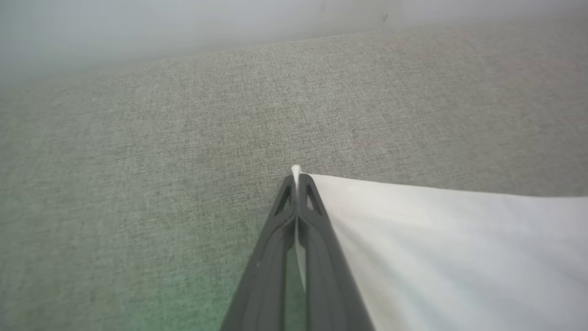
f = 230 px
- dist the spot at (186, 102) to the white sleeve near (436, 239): 5.4 inches.
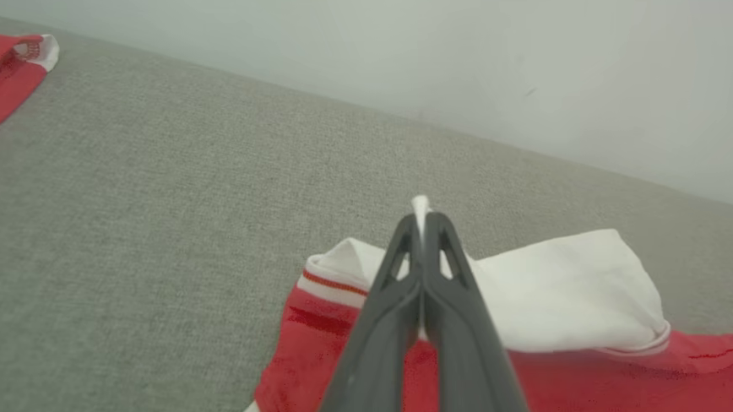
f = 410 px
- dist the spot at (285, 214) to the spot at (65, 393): 4.4 inches.
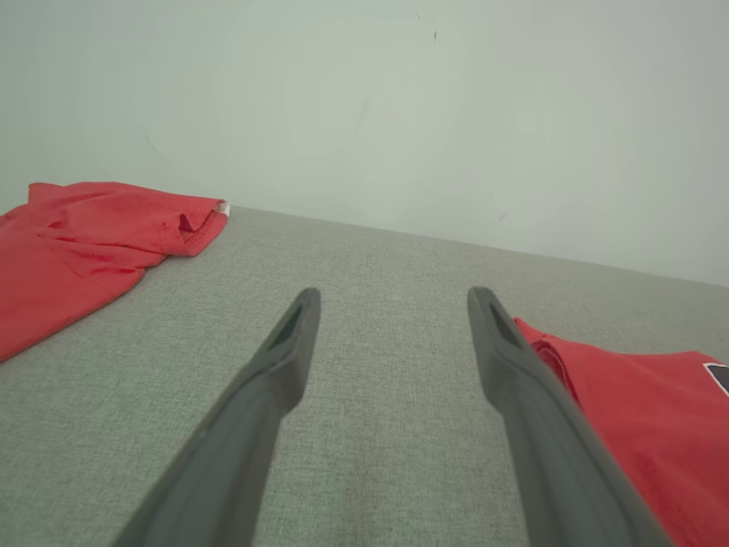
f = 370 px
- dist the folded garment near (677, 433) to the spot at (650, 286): 13.7 inches.
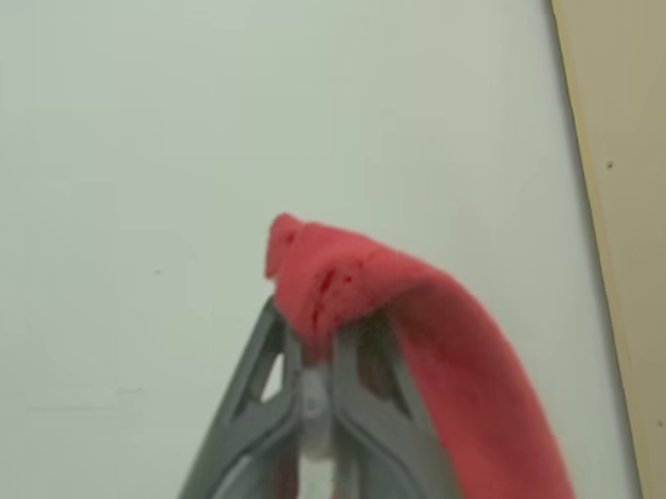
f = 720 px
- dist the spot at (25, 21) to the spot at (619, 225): 30.2 inches.
